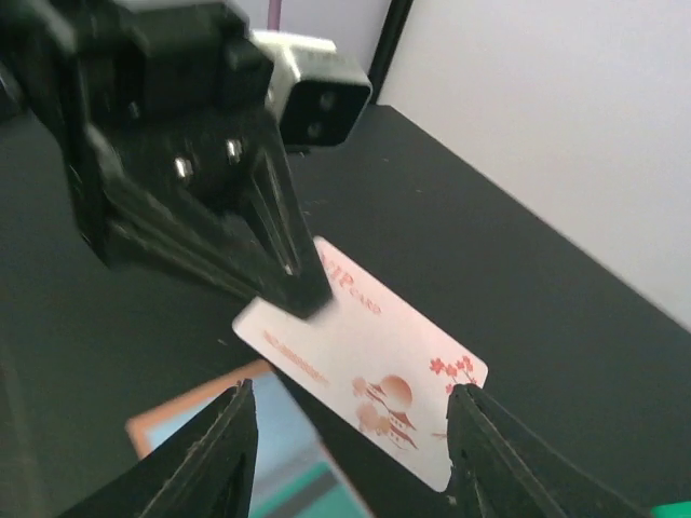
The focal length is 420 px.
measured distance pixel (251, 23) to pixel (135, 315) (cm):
52.2
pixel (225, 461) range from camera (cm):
7.7
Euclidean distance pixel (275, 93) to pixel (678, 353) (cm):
58.2
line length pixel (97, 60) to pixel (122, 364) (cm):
24.7
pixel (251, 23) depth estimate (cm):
65.4
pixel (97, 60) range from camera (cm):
11.7
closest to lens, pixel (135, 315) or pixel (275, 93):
pixel (275, 93)
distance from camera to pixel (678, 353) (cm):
51.3
